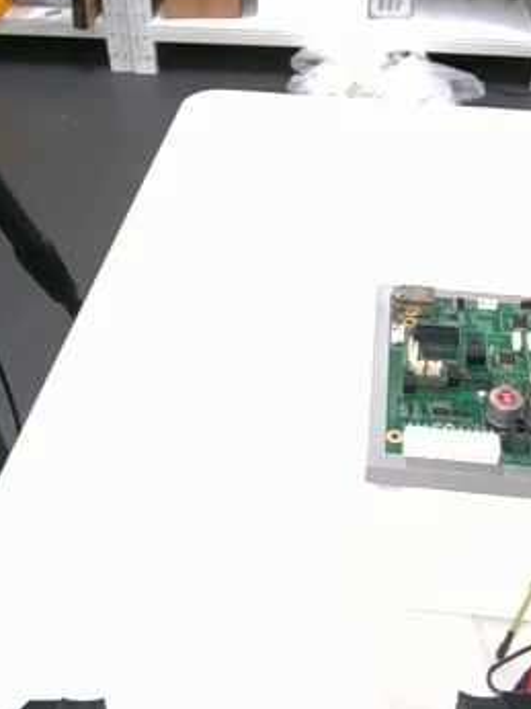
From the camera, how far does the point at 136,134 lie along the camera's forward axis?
2.353 meters

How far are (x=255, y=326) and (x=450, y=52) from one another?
211.9 cm

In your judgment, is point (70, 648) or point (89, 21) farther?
point (89, 21)

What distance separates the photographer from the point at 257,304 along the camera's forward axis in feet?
2.542

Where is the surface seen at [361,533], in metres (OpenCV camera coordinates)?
(0.070, 0.131, 0.582)

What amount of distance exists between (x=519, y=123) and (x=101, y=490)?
737 millimetres

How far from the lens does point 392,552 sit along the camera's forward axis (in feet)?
1.868

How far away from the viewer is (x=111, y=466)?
2.078 ft

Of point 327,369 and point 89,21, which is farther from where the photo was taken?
point 89,21

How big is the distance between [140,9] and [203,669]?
2406mm

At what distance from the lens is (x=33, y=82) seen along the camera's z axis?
259.8 centimetres

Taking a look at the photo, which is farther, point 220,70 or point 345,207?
point 220,70

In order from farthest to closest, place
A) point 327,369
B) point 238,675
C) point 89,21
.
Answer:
1. point 89,21
2. point 327,369
3. point 238,675

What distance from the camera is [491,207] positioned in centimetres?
88.9

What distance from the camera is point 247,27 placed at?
8.423 feet

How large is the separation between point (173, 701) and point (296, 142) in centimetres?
70.6

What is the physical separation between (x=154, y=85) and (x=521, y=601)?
2.359 meters

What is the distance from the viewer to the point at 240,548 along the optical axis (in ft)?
1.890

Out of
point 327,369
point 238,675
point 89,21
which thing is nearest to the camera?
point 238,675

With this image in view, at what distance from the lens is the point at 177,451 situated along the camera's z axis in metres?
0.643

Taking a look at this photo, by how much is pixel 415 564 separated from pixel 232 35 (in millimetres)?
2334

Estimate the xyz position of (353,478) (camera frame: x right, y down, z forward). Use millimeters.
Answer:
(68, 96, 621)

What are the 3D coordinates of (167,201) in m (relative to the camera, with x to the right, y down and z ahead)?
(-0.110, -0.172, 0.910)
